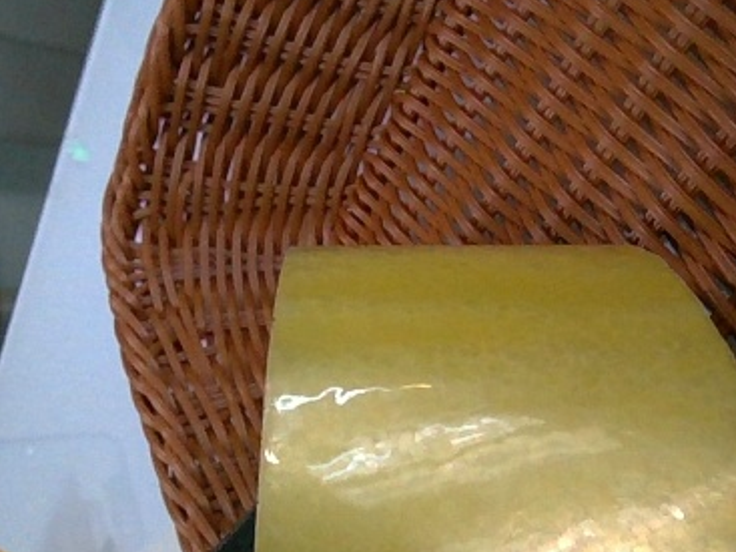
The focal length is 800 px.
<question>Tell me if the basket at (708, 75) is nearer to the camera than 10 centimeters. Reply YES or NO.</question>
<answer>NO.</answer>
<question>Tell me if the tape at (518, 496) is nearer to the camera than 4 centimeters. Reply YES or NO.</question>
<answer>NO.</answer>
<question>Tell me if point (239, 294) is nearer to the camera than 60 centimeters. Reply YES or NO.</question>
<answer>YES.</answer>
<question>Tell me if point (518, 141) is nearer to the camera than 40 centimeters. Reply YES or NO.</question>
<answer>YES.</answer>
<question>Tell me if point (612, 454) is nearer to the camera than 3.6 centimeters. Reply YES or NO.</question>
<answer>NO.</answer>
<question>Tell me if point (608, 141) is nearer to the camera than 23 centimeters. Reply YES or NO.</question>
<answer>YES.</answer>
